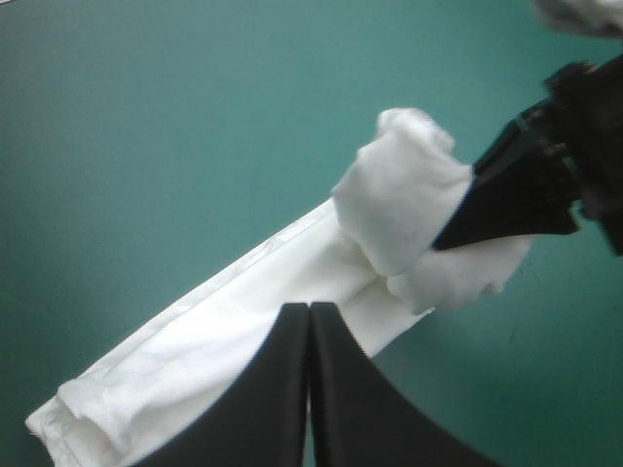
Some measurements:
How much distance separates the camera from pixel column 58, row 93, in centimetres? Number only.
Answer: 43.6
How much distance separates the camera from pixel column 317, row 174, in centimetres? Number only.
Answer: 46.8
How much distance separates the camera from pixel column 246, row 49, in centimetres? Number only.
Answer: 50.2
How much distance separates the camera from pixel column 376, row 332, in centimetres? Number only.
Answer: 41.8
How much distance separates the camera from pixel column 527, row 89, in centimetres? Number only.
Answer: 57.6
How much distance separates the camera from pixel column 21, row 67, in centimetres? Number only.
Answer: 43.8
